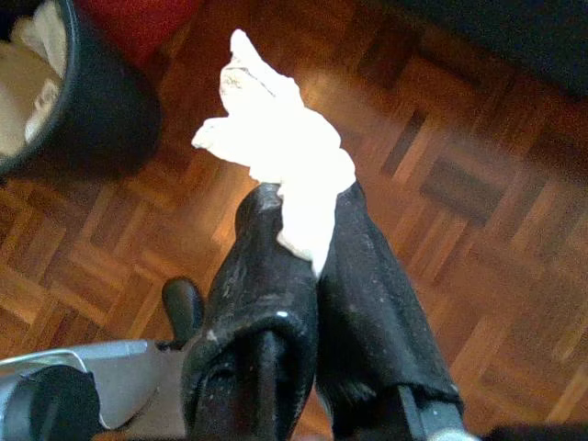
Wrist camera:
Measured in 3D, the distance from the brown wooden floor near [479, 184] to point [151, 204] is twenty-three inches.
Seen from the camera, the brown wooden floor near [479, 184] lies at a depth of twenty-five inches.
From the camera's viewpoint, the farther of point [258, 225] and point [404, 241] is point [404, 241].
